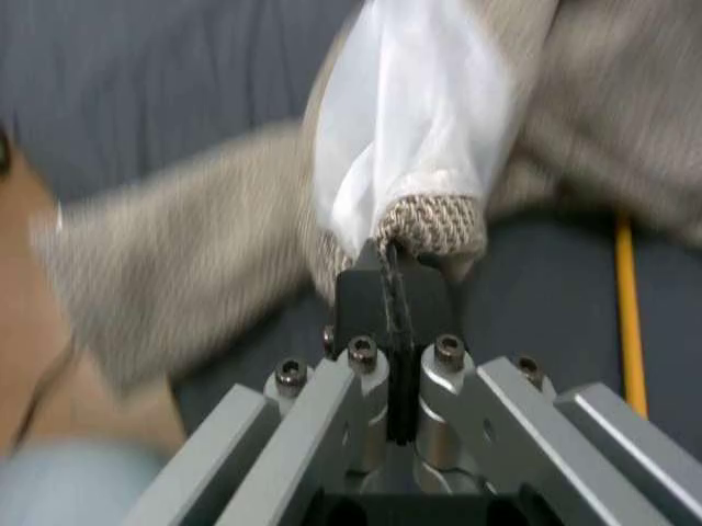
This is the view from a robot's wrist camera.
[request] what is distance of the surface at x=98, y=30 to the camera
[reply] Around 38.5 centimeters.
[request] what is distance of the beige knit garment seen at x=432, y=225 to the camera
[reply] Around 14.1 centimeters.
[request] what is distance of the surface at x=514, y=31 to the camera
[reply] Around 17.6 centimeters.
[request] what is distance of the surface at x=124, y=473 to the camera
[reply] Around 37.5 centimeters.
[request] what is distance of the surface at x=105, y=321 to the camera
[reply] Around 22.9 centimeters.
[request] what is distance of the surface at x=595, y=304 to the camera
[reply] Around 29.4 centimeters.
